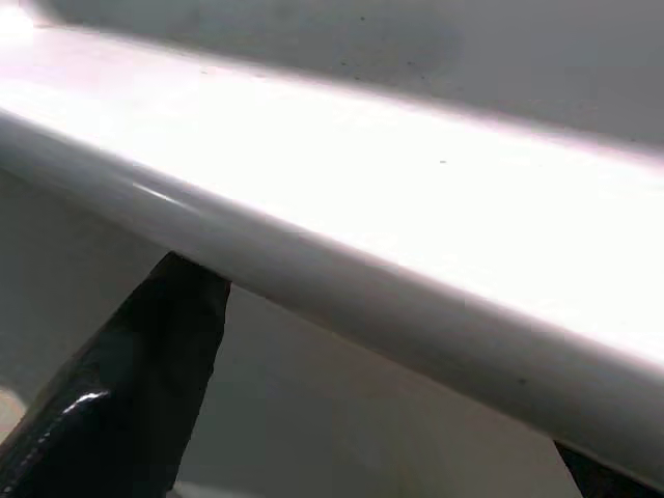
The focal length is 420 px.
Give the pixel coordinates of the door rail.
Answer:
(343, 300)

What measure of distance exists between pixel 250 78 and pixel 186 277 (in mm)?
56

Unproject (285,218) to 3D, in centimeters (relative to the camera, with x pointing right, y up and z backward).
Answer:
(-0.7, 0.4, -6.6)

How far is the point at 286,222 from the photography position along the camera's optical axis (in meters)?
0.066

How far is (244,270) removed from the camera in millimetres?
69

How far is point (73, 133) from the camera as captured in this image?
3.19 inches

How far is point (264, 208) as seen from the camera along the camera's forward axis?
6.7cm

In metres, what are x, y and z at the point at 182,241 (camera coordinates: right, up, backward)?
(-0.025, 0.000, -0.072)

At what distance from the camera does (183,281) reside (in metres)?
0.078

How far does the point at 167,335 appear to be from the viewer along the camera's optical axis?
0.222 feet

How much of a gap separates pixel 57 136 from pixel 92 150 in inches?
0.40

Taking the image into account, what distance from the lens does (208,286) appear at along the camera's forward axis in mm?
81

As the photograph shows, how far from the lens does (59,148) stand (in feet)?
0.262
